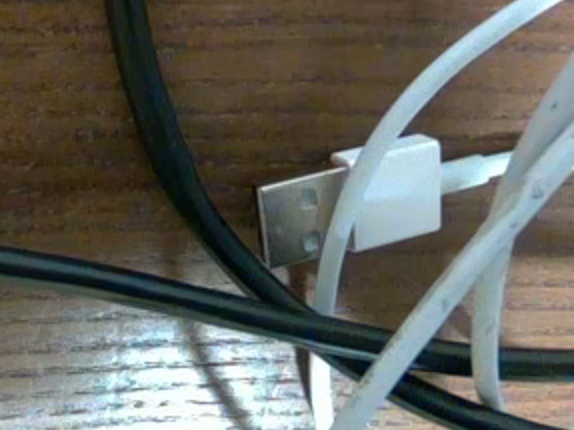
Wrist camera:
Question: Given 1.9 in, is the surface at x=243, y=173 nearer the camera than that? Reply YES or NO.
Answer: NO

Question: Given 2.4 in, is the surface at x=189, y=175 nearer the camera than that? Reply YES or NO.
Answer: NO

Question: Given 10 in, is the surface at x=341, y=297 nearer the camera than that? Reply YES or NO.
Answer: YES

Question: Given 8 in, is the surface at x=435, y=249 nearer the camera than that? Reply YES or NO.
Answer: YES

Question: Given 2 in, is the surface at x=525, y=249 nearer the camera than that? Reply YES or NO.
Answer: NO

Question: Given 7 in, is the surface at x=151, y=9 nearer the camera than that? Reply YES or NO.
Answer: YES

